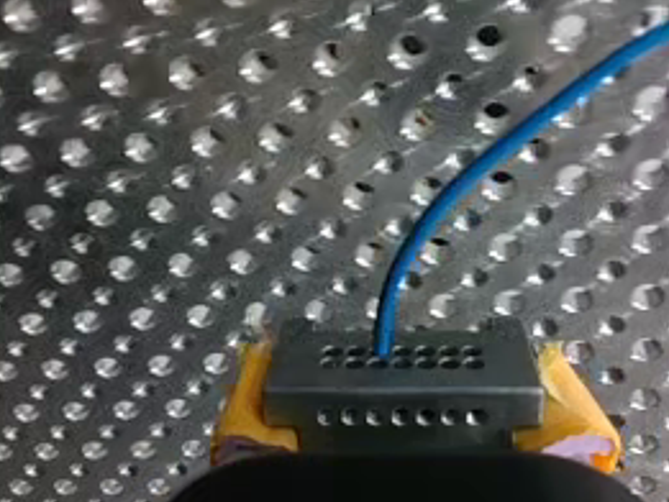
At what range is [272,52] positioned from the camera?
0.204m

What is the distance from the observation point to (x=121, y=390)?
0.281 m

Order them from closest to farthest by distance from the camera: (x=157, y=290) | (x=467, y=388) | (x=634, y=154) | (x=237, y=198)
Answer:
(x=467, y=388) < (x=634, y=154) < (x=237, y=198) < (x=157, y=290)

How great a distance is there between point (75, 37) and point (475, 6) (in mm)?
106

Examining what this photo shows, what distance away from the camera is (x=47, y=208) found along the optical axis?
0.244m

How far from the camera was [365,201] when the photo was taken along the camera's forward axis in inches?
8.77

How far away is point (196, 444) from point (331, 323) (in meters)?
0.083

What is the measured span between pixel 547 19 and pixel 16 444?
0.816ft

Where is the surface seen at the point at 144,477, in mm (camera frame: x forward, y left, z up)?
(304, 73, -88)

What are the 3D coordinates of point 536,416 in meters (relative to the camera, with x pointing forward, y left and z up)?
(0.109, -0.029, -0.024)

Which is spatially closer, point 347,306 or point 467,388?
point 467,388

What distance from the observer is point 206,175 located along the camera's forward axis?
228 millimetres

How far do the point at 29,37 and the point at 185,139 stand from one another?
0.048 m

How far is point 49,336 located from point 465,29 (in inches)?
6.89

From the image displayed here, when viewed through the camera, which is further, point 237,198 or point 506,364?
point 237,198

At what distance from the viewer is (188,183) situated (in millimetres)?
230

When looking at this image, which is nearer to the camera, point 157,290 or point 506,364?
point 506,364

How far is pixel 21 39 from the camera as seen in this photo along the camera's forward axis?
0.707ft

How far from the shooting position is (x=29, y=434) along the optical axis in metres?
0.302

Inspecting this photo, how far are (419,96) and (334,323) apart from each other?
3.22 inches

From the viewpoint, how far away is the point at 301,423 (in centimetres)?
11.3

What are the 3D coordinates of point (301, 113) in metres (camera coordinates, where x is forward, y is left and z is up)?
(0.212, 0.009, 0.037)

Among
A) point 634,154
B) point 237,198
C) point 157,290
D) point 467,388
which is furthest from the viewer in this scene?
point 157,290
